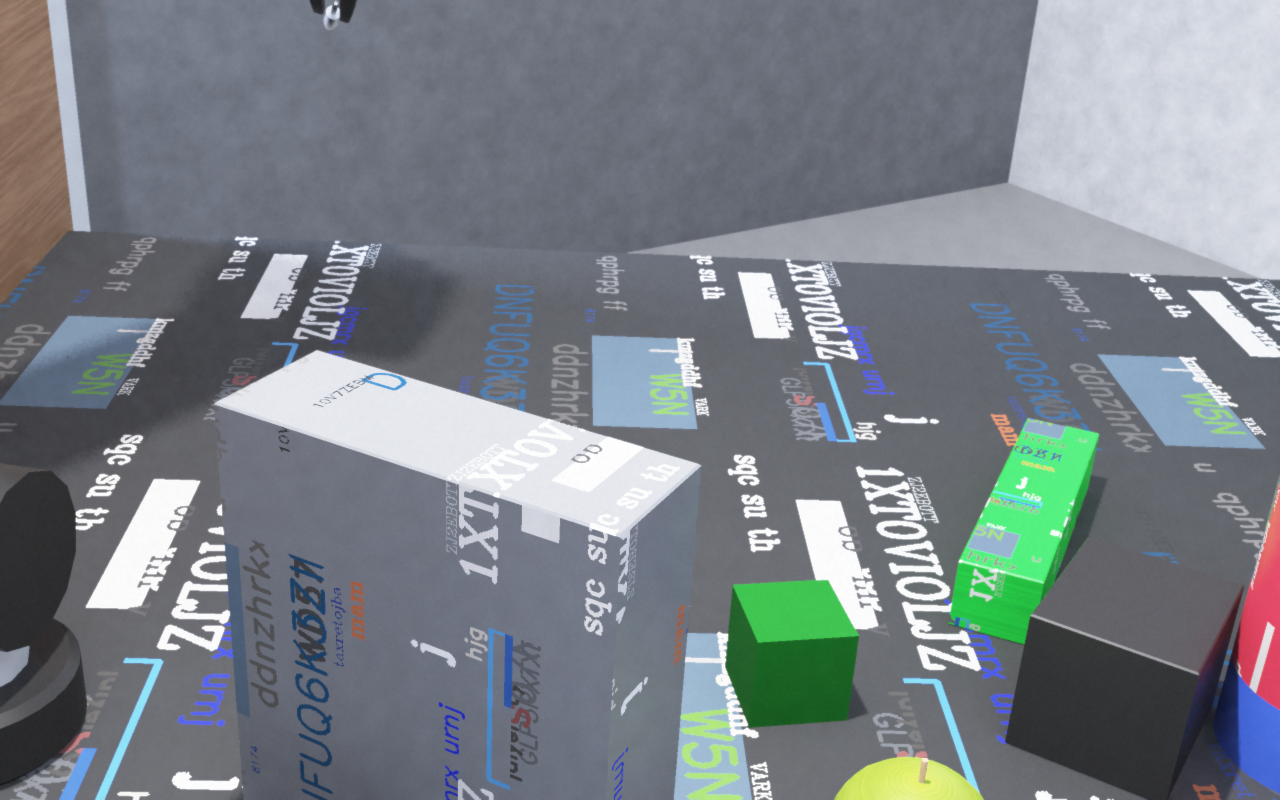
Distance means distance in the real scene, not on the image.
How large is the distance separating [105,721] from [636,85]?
275.8 cm

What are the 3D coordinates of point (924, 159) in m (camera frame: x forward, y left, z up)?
(3.897, -0.737, 0.623)

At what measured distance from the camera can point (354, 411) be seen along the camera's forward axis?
1.711 ft

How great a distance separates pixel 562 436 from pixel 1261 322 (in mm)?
849

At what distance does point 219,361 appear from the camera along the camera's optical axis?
3.325ft

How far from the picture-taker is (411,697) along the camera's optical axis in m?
0.529

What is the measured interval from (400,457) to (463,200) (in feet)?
8.891

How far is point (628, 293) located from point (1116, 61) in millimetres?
2944

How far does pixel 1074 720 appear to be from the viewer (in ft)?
2.185

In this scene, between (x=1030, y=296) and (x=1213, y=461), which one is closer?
(x=1213, y=461)

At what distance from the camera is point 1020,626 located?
759 mm

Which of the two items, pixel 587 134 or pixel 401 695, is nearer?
pixel 401 695

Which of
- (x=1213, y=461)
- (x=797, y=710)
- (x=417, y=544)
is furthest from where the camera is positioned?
(x=1213, y=461)

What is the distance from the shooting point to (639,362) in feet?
3.444

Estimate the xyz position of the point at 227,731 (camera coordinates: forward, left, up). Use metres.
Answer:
(0.667, 0.183, -0.147)

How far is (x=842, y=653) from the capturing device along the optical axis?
26.81 inches

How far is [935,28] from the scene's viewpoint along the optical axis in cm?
373.6
